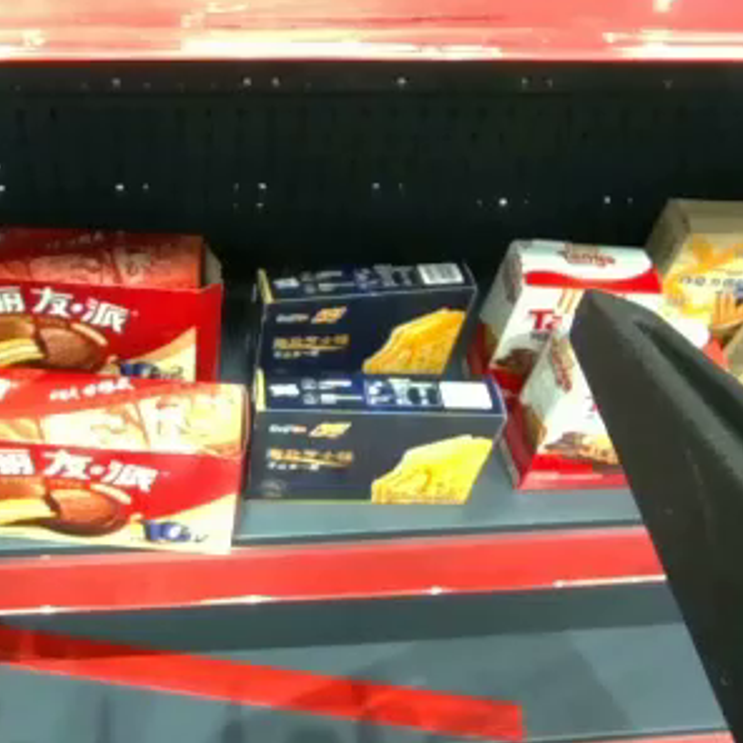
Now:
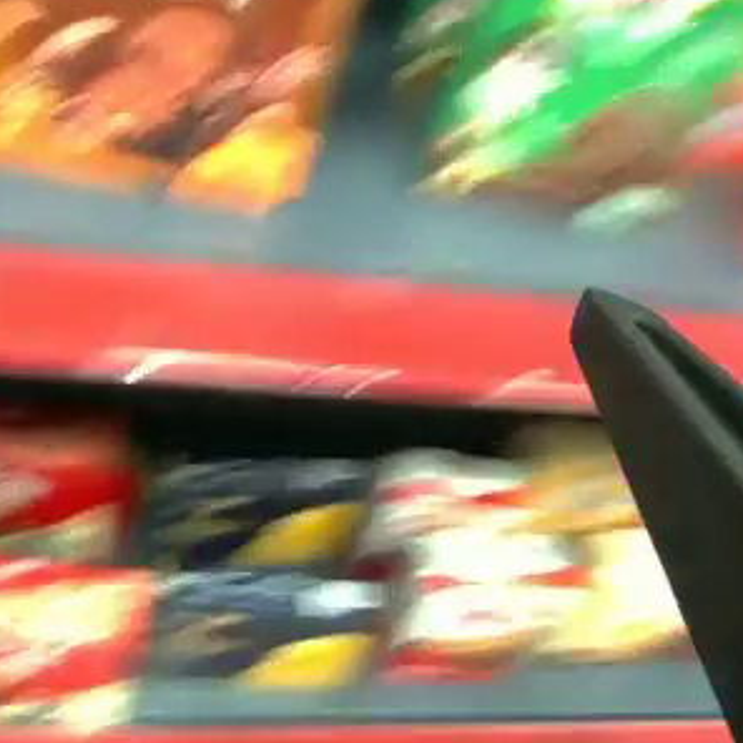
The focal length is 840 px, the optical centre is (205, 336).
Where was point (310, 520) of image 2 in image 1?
[418, 334]
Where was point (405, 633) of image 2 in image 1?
[534, 437]
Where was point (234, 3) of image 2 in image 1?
out of view
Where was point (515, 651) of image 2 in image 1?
hidden
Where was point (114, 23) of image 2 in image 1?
out of view
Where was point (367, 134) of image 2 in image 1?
out of view
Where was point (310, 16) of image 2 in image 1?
out of view
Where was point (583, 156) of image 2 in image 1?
out of view
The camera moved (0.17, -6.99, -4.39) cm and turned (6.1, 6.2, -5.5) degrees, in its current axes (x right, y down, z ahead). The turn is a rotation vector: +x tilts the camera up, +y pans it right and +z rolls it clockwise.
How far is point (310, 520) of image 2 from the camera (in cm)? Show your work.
In image 1: (418, 334)
Lens distortion: small
Without the rotation = (418, 334) rotated by (-6.1, -6.2, 5.5) degrees = (320, 439)
Shift in y = 439 - 520 = -81 px
Pixels from centre = 439 - 336 = 103 px
Depth = (focal length * move down - pixels from centre * move ahead) / shift = (840 * (-6.99) - 103 * (-4.39)) / (-81) = (-5871.6 - (-452.17)) / (-81) = -5419.43 / (-81) = 66.9 cm
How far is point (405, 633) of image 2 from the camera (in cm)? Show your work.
In image 1: (534, 437)
Lens distortion: small
Without the rotation = (534, 437) rotated by (-6.1, -6.2, 5.5) degrees = (423, 551)
Shift in y = 551 - 633 = -82 px
Pixels from centre = 551 - 336 = 215 px
Depth = (focal length * move down - pixels from centre * move ahead) / shift = (840 * (-6.99) - 215 * (-4.39)) / (-82) = (-5871.6 - (-943.85)) / (-82) = -4927.75 / (-82) = 60.1 cm
